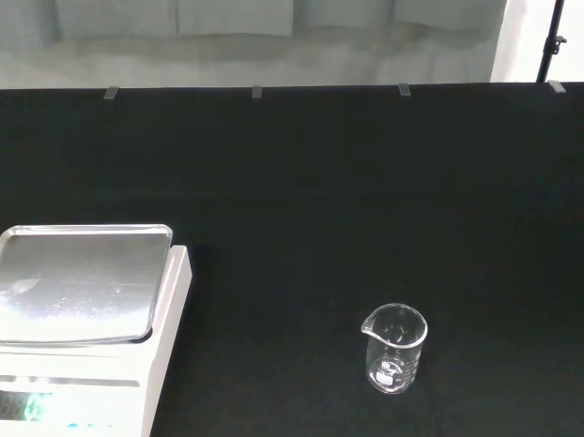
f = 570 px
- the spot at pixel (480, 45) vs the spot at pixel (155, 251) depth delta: 72.2cm
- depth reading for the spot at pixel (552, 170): 85.7cm
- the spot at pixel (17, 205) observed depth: 78.5cm
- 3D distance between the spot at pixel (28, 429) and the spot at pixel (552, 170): 75.4cm
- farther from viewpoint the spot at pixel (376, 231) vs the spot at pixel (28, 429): the spot at pixel (376, 231)
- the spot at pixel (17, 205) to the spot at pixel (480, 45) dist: 105.3cm
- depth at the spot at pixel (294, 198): 80.1cm
